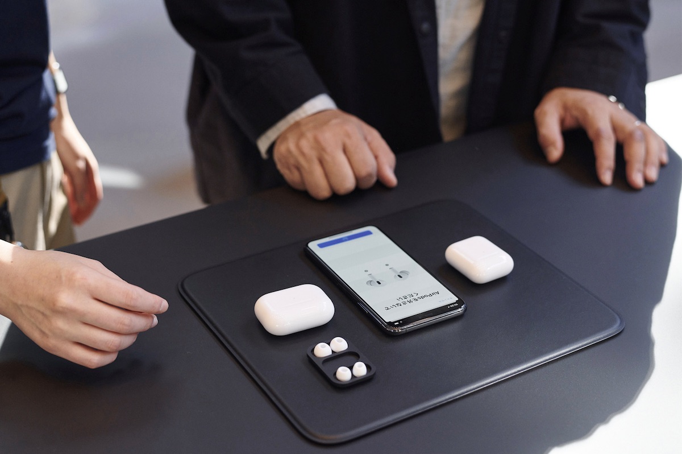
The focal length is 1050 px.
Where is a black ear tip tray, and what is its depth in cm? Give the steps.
Pixel: (340, 361)
Edges: (307, 356), (374, 371)
Apparent size = √((374 − 307)² + (371 − 356)²) = 69 px
Real size ≈ 5.0 cm
Distance = focal length × real size / apparent size = 1050 × 5.0 / 69 = 76.1 cm
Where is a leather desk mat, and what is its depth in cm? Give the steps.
Pixel: (412, 357)
Edges: (221, 340), (610, 309)
Apparent size = √((610 − 221)² + (340 − 309)²) = 390 px
Real size ≈ 29.9 cm
Distance = focal length × real size / apparent size = 1050 × 29.9 / 390 = 80.5 cm
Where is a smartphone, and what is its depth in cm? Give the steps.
Pixel: (385, 280)
Edges: (315, 240), (447, 318)
Apparent size = √((447 − 315)² + (318 − 240)²) = 153 px
Real size ≈ 12.4 cm
Distance = focal length × real size / apparent size = 1050 × 12.4 / 153 = 85.1 cm
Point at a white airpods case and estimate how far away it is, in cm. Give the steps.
Pixel: (294, 309)
Edges: (256, 314), (333, 304)
Apparent size = √((333 − 256)² + (314 − 304)²) = 78 px
Real size ≈ 5.9 cm
Distance = focal length × real size / apparent size = 1050 × 5.9 / 78 = 79.4 cm
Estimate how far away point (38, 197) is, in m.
1.154
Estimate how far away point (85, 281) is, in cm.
76.0
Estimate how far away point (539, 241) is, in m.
0.925
